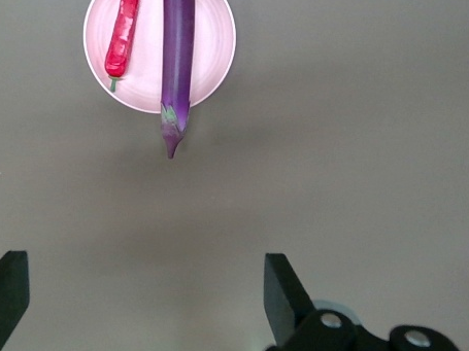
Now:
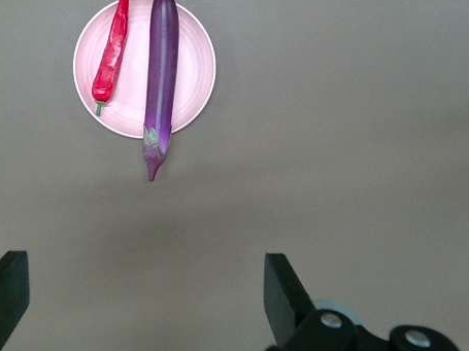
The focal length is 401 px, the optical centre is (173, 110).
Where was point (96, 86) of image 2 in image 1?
[109, 61]
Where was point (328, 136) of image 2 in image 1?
[356, 104]
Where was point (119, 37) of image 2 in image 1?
[130, 7]
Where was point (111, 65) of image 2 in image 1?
[124, 38]
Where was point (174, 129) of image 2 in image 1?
[193, 103]
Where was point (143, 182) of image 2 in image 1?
[162, 160]
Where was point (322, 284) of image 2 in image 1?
[345, 250]
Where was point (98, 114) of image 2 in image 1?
[112, 90]
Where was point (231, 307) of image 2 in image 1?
[253, 272]
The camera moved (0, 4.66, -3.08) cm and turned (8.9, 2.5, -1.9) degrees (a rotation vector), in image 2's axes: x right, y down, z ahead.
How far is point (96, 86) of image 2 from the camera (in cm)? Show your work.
In image 1: (109, 61)
Lens distortion: small
Without the rotation = (109, 61) rotated by (-8.9, -2.5, 1.9) degrees = (92, 121)
Parallax in y = 121 - 86 = 35 px
Pixels from centre = 121 - 110 = 11 px
Depth = (focal length * move down - pixels from centre * move ahead) / parallax = (401 * 4.66 - 11 * (-3.08)) / 35 = (1868.66 - (-33.88)) / 35 = 1902.54 / 35 = 54.4 cm
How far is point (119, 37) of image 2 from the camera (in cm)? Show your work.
In image 1: (130, 7)
Lens distortion: small
Without the rotation = (130, 7) rotated by (-8.9, -2.5, 1.9) degrees = (116, 69)
Parallax in y = 69 - 37 = 32 px
Pixels from centre = 69 - 110 = -41 px
Depth = (focal length * move down - pixels from centre * move ahead) / parallax = (401 * 4.66 - (-41) * (-3.08)) / 32 = (1868.66 - 126.28) / 32 = 1742.38 / 32 = 54.4 cm
